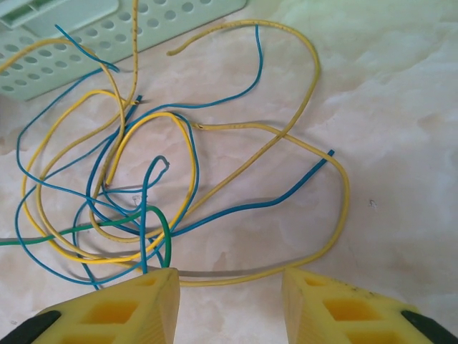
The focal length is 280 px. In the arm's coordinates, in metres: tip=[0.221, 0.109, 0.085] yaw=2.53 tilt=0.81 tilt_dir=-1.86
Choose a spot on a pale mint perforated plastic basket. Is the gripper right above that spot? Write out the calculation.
Pale mint perforated plastic basket: at (99, 24)
Spot straight below the gripper: (271, 273)
Gap right in the picture ≈ -0.108 m
Gap up in the picture ≈ 0.172 m
Picture right, in the arm's axes = (cos(yaw), sin(yaw)) = (cos(2.53), sin(2.53)) = (-0.819, 0.574)
Picture up, in the arm's axes = (-sin(yaw), cos(yaw)) = (-0.574, -0.819)
Move = gap right × picture right + gap up × picture up = -0.108 × (-0.819, 0.574) + 0.172 × (-0.574, -0.819) = (-0.010, -0.203) m
New position = tip + move = (0.221, 0.109) + (-0.010, -0.203) = (0.211, -0.094) m
Distance to move = √((-0.010)² + (-0.203)²) = 0.203 m
Lined up (within 0.02 m)? 0.203 ≥ 0.02, so no
